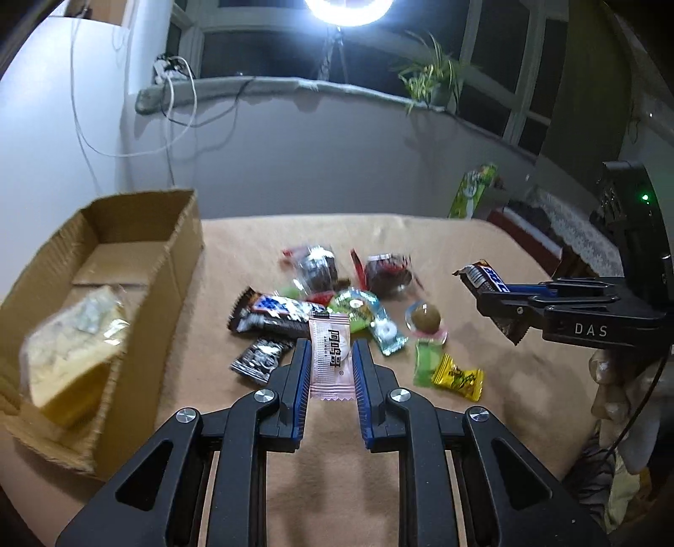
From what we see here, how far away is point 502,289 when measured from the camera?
0.546 ft

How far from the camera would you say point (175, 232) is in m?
0.166

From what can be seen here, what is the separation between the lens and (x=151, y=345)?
0.419 feet

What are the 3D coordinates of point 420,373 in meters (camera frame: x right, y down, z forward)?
(0.069, 0.073, 0.185)

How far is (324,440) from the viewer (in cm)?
14.0

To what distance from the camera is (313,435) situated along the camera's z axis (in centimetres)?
14.2

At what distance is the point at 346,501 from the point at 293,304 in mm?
147

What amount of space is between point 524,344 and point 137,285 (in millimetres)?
407

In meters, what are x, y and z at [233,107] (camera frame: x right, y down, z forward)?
(-0.244, -0.427, 0.504)

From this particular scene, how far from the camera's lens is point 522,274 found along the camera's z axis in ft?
1.102

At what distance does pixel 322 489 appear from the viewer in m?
0.115

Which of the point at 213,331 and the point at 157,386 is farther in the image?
the point at 213,331

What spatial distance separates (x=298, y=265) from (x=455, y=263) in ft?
0.706

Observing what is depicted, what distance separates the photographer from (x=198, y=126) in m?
0.505

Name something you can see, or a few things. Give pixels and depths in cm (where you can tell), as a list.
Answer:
- grey ledge (261, 86): 48.5 cm
- cardboard box (139, 252): 23.0 cm
- spindly green plant (429, 82): 51.9 cm
- lace-edged cloth (577, 235)
- pink candy sachet (331, 358): 11.5 cm
- ring light (349, 7)

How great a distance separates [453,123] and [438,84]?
0.177 m

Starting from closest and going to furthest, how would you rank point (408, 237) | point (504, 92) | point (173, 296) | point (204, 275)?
point (173, 296) < point (204, 275) < point (408, 237) < point (504, 92)

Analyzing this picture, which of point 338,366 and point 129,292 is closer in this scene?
point 338,366
